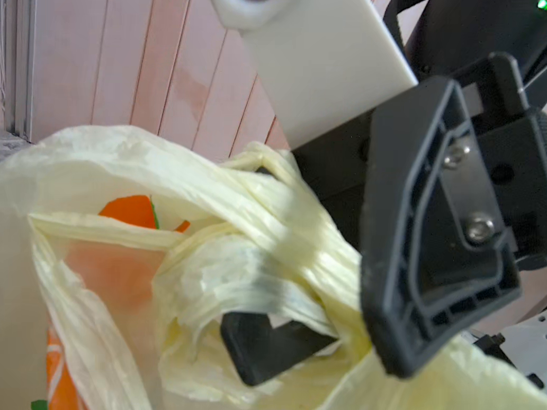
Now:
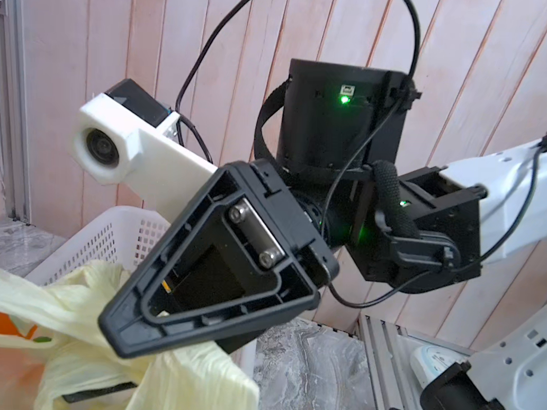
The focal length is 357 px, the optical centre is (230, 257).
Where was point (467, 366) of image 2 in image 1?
[500, 339]
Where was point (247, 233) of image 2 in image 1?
moved
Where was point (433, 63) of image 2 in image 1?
hidden
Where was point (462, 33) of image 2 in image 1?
out of view
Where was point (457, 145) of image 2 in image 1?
hidden
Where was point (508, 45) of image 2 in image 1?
out of view
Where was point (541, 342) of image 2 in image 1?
out of view
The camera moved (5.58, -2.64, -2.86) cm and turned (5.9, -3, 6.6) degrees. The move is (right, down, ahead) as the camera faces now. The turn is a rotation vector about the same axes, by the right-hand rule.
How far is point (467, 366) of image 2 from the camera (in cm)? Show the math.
Same point in image 1: (500, 339)
Lens distortion: small, but non-square pixels can throw off triangulation
Depth by eye ~ 36.0 cm
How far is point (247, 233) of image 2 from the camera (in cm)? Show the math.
Same point in image 1: it moved, so can't triangulate
Depth by eye ~ 15.2 cm
